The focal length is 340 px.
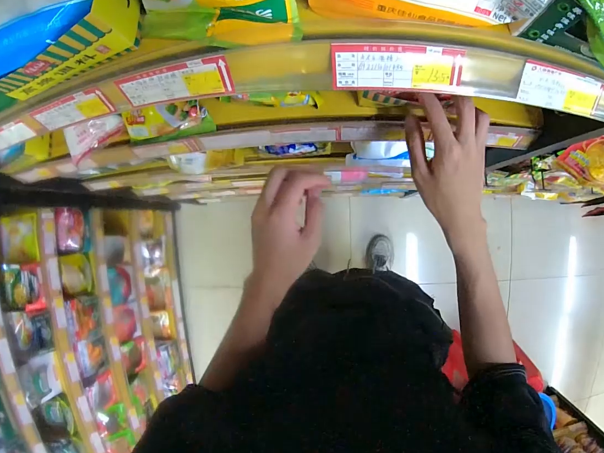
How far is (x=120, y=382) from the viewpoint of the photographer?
91.2 centimetres

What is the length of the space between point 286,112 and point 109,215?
36.29 inches

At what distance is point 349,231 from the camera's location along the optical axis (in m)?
1.481

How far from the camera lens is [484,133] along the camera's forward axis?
1.045 feet

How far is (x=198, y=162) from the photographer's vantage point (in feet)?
1.907

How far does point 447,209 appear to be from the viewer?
33.9cm

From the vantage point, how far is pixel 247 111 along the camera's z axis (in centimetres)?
42.1

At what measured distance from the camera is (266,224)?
0.362 meters

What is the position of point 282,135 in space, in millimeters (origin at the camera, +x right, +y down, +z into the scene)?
(-24, -118, 428)

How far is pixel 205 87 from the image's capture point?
23.9 centimetres

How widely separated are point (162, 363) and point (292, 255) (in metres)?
1.219

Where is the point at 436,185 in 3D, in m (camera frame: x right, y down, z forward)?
(0.141, -0.045, 0.334)

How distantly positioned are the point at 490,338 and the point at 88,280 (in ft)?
3.426

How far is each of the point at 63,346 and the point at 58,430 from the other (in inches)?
10.14

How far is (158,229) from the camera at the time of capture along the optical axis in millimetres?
1378

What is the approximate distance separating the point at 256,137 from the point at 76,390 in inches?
33.79

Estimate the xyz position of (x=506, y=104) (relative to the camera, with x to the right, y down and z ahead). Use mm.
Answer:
(275, -170, 375)

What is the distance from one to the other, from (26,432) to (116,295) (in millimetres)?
595
